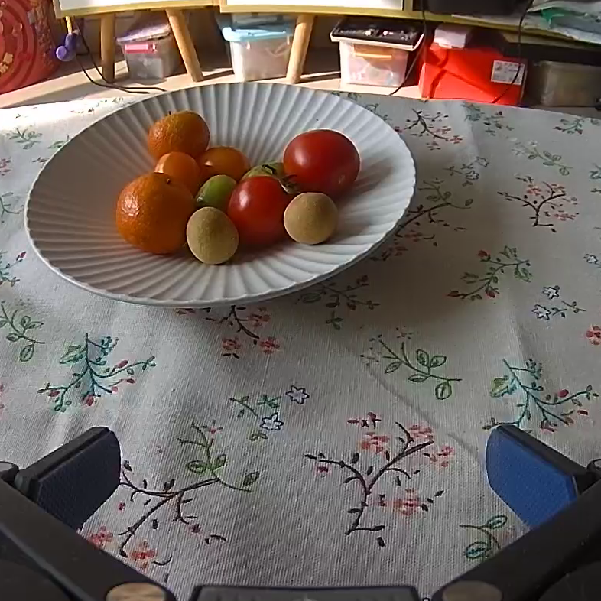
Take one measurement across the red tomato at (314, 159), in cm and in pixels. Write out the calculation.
Physical size ≈ 3.9 cm
Opposite edges: (283, 153), (359, 169)
Size in pixels = √((359 - 283)² + (169 - 153)²) = 78 px
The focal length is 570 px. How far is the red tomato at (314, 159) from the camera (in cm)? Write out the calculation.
Distance = focal length · physical size / size in pixels = 570 · 3.9 / 78 = 28.5 cm
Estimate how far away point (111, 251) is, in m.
0.269
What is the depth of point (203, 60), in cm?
119.0
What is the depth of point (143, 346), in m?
0.250
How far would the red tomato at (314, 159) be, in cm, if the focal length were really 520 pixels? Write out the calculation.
Distance = focal length · physical size / size in pixels = 520 · 3.9 / 78 = 26.0 cm
